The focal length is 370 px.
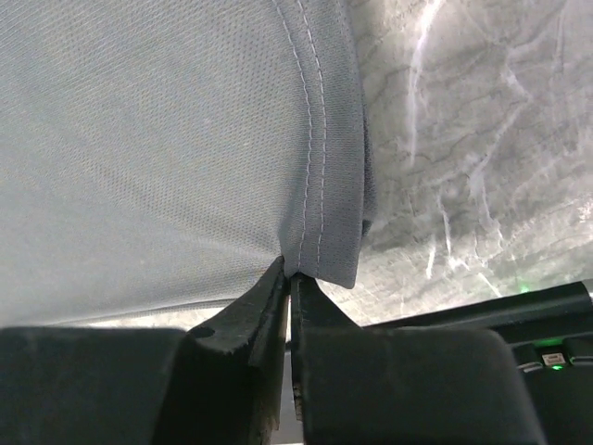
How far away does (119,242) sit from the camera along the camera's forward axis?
6.27 inches

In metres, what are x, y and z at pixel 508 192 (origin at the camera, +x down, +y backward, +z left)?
(-0.009, -0.120, -0.068)

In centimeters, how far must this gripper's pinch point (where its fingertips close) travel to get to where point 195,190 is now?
4.8

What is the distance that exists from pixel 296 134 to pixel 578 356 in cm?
14.1

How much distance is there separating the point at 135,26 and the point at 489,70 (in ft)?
0.324

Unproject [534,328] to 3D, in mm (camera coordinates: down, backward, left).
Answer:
(47, -157, -101)

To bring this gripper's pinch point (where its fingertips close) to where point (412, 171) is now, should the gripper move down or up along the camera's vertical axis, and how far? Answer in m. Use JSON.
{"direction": "up", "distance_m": 0.034}

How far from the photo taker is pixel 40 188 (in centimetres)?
14.5

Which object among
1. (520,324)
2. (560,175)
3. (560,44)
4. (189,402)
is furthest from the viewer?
(520,324)

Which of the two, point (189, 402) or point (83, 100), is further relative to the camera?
point (83, 100)

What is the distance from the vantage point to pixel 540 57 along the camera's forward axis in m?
0.093

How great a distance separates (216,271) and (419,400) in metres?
0.143

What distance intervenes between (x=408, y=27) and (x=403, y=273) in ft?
0.306

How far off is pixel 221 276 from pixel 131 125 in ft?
0.248

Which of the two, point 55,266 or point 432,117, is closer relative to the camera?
point 432,117

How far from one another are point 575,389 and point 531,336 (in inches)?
0.94

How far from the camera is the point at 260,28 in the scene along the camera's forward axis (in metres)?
0.098

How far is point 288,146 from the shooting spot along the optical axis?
0.119 metres

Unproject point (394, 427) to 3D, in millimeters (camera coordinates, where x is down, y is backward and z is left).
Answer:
(16, -29, -7)

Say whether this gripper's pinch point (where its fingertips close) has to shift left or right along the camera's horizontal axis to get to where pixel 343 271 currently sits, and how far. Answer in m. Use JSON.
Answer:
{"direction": "right", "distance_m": 0.021}

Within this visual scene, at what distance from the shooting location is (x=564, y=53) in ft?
0.300

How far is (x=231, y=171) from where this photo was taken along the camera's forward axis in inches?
5.06

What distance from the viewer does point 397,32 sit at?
9.4cm

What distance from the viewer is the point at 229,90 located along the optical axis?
11.1 centimetres

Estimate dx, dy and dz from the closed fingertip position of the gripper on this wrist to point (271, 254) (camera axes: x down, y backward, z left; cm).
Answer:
(-0.5, -0.2, 0.8)

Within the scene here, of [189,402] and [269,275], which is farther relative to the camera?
[269,275]

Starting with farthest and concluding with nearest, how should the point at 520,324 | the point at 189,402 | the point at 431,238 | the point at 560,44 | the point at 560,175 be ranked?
the point at 520,324 → the point at 431,238 → the point at 560,175 → the point at 560,44 → the point at 189,402
